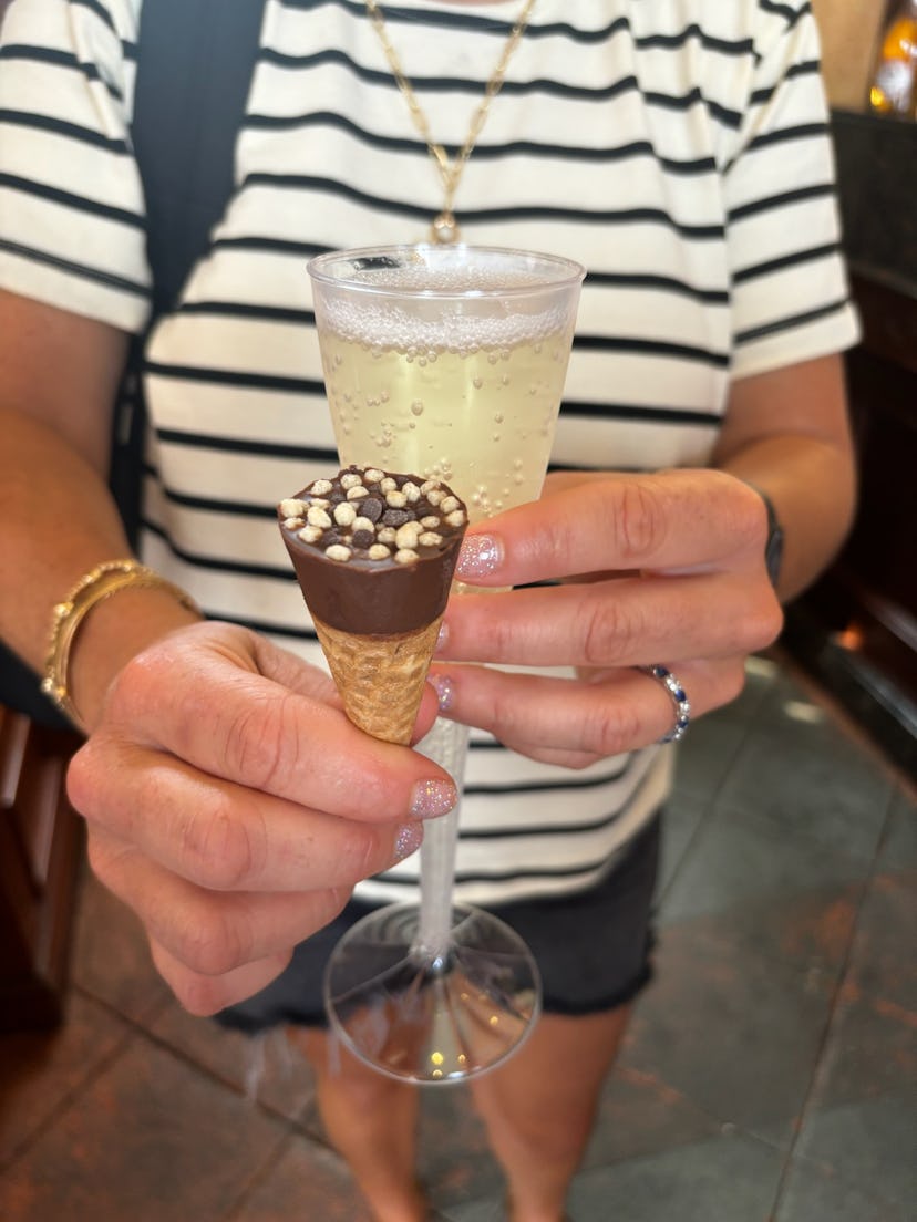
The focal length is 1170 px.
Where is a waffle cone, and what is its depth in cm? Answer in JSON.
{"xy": [380, 676], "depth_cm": 23.4}
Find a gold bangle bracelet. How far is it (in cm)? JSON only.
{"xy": [82, 609], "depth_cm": 29.1}
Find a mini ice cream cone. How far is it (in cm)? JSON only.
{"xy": [377, 584], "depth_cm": 21.4}
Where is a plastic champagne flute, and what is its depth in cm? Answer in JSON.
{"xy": [492, 442], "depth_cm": 26.5}
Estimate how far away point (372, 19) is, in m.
0.321
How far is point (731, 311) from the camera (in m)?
0.358
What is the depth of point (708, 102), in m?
0.334
